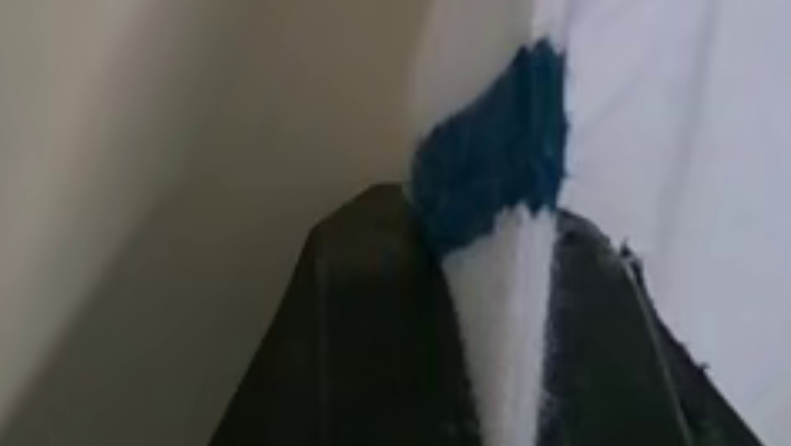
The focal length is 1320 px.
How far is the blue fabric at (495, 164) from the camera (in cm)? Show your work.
Physical span ≈ 1.1 cm
Edge pixels: (424, 229), (560, 105)
Span in the image = √((560 - 424)² + (229 - 105)²) = 184 px
Distance = focal length × physical span / span in the image = 1320 × 1.1 / 184 = 7.9 cm
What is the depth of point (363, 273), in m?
0.076
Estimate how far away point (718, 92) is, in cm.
11.1
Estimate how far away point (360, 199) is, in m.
0.089
